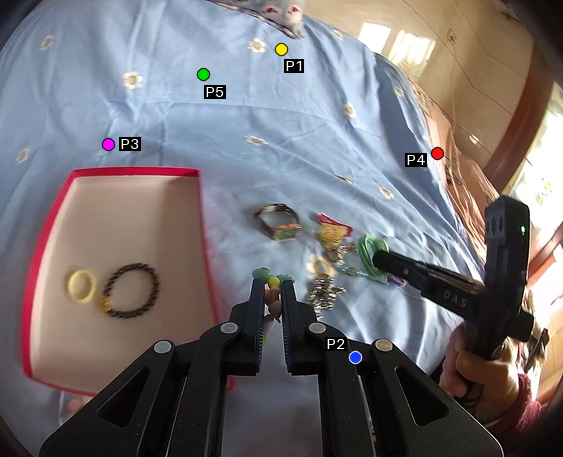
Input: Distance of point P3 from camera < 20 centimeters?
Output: no
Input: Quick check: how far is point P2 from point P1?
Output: about 65.8 centimeters
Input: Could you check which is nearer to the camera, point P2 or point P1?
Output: point P2
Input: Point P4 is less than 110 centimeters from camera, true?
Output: yes
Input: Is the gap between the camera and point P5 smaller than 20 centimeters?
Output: no
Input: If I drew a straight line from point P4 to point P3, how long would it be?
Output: about 115.4 centimeters
